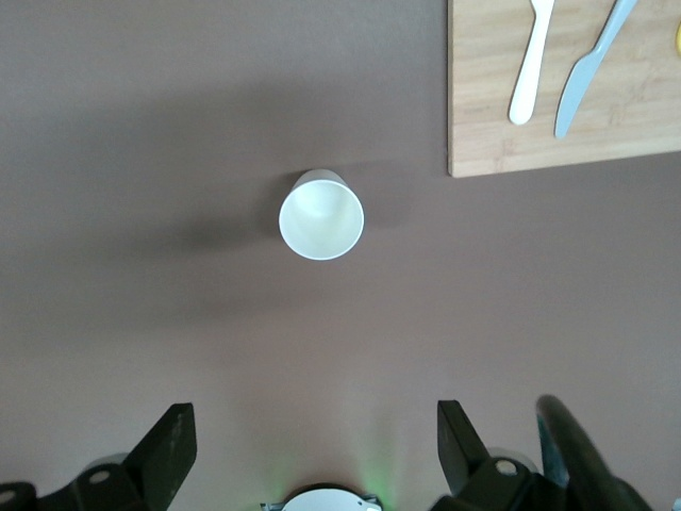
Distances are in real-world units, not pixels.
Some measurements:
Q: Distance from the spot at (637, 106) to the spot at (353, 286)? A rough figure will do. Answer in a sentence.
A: The distance is about 14 inches.
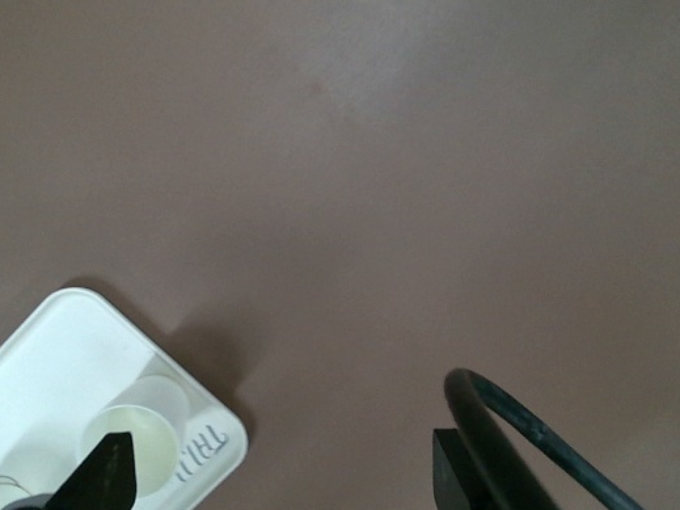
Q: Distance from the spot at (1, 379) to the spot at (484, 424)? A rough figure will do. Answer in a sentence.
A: The distance is about 18 inches.
